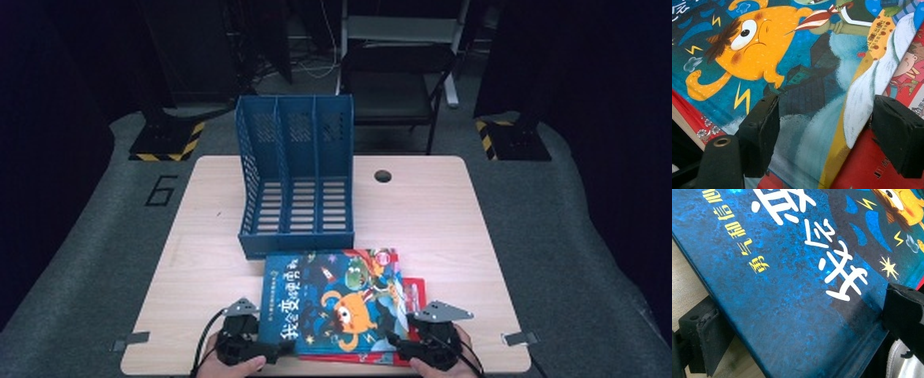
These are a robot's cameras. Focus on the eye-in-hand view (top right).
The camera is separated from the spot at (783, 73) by 11.5 cm.
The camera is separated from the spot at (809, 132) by 9.0 cm.
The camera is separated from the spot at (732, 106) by 11.0 cm.
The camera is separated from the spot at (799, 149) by 8.9 cm.
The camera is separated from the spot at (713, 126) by 11.4 cm.
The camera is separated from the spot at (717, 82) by 12.6 cm.
